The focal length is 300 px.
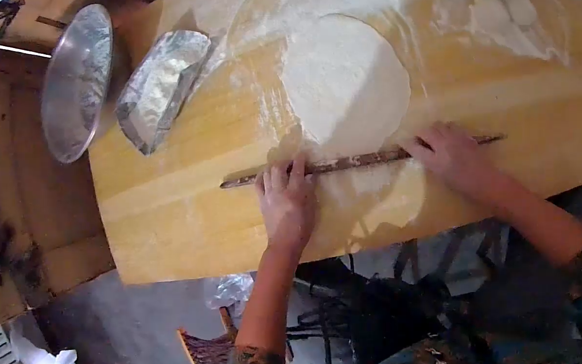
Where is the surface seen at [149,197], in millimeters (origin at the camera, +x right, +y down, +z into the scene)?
(-291, 33, 562)

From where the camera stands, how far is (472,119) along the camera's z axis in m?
0.383

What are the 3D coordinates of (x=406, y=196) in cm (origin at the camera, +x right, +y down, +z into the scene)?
(17.1, 2.3, 42.3)

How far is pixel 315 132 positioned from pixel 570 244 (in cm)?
39.8

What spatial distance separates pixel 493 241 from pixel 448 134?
0.632m

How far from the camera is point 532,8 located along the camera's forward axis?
1.039 ft

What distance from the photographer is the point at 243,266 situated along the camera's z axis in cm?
52.0

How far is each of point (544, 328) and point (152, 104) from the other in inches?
27.33

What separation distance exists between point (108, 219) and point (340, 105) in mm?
585

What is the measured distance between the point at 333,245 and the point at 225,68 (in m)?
0.349

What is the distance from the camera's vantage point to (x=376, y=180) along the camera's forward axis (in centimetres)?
43.7

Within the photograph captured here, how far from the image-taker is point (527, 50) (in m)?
0.333

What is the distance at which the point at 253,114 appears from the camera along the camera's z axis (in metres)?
0.481

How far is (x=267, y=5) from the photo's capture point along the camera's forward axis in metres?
0.457

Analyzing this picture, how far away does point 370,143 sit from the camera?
1.408 feet

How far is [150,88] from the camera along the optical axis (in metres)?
0.507

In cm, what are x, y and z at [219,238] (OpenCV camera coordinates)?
(-13.0, 9.9, 51.9)
